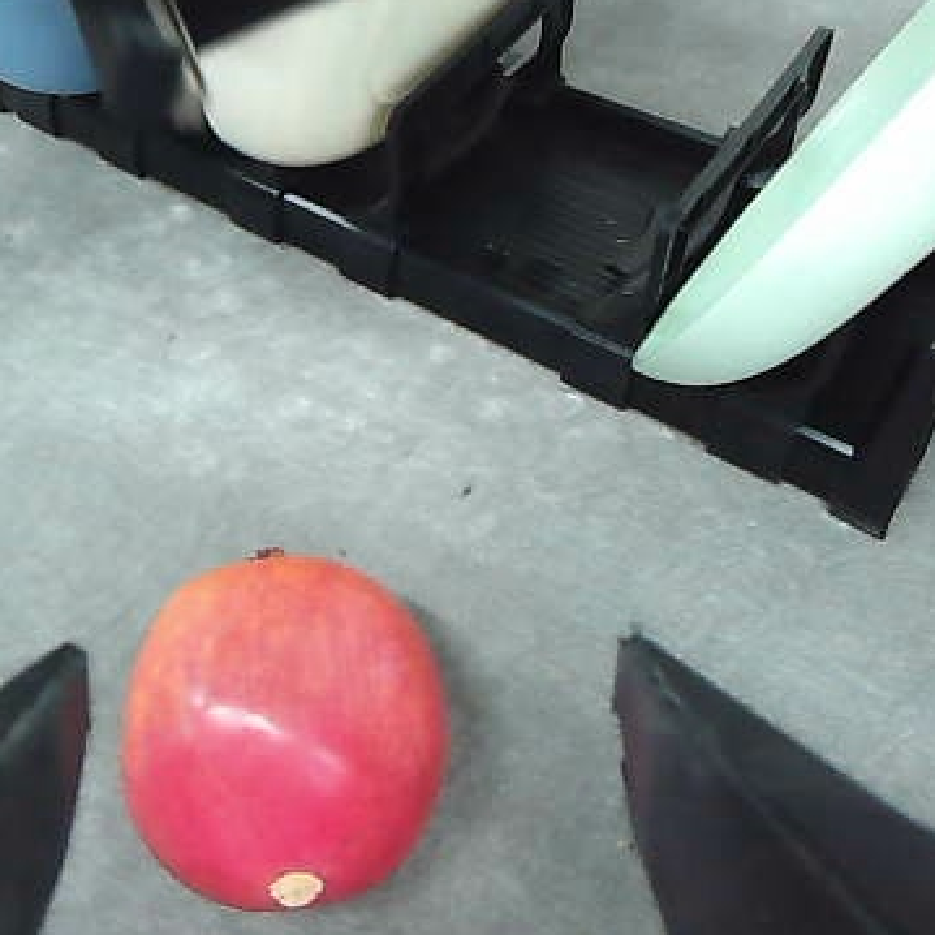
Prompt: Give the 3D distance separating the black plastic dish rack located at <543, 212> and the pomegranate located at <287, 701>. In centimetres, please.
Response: roughly 23.6 centimetres

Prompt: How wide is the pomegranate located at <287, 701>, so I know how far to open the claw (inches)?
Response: roughly 2.8 inches

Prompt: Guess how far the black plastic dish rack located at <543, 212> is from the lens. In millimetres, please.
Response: roughly 426 millimetres

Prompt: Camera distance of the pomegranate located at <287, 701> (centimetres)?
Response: roughly 24.8 centimetres

